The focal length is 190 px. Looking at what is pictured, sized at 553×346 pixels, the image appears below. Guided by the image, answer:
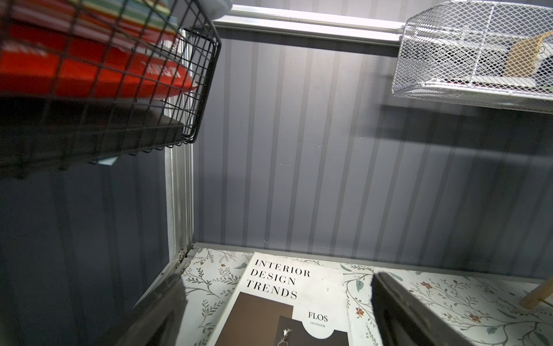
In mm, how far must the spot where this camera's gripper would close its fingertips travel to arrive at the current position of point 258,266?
275

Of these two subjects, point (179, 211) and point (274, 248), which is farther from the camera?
point (274, 248)

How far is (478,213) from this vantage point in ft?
1.49

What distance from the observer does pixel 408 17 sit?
1.204ft

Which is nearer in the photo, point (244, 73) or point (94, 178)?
point (94, 178)

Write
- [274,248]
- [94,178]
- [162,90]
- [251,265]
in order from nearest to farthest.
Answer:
[162,90]
[94,178]
[251,265]
[274,248]

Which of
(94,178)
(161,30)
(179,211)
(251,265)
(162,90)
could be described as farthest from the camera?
(179,211)

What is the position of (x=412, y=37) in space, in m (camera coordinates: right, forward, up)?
(0.230, 0.326, 0.212)

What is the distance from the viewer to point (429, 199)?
1.480ft

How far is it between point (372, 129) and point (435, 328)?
41.6cm

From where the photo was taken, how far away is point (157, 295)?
3.06 inches

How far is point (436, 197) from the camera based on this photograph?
0.45 meters

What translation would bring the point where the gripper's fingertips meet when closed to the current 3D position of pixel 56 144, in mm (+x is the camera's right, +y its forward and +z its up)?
(-82, -23, 60)

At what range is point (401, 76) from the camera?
1.128 feet

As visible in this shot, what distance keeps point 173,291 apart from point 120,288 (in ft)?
1.08

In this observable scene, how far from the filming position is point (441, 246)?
1.567 ft

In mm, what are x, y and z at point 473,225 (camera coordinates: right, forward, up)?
(469, 461, -117)

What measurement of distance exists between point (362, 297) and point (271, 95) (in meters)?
0.41

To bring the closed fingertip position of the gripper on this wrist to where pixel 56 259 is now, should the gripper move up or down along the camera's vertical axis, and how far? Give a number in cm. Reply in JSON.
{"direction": "down", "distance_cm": 4.1}

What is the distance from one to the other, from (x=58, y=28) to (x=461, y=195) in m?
0.63

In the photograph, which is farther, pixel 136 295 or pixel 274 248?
pixel 274 248

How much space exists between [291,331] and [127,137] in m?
0.27

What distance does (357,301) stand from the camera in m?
0.35

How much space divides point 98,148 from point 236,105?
354mm

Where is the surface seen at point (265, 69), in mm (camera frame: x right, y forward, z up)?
(-20, 402, 199)

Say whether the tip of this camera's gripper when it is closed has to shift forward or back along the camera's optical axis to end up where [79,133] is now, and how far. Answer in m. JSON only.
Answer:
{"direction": "back", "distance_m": 0.019}

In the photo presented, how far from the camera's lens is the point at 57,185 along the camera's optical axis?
214 mm
